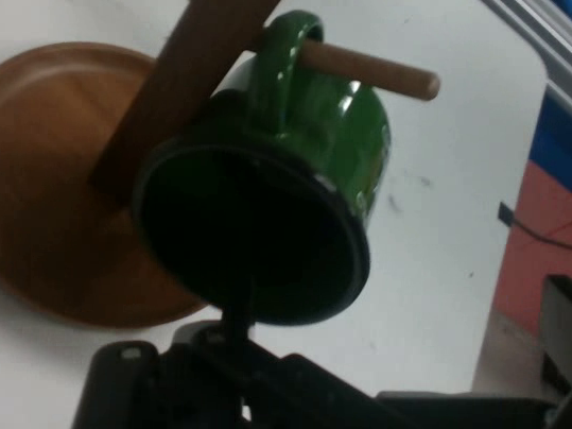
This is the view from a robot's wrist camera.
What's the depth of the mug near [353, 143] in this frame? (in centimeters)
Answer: 23.4 centimeters.
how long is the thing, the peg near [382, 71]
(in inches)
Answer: 1.8 inches.
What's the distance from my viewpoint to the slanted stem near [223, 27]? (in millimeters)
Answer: 212 millimeters.
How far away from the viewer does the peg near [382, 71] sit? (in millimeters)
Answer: 203 millimeters.
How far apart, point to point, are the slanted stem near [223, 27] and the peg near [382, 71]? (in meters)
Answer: 0.054 meters.
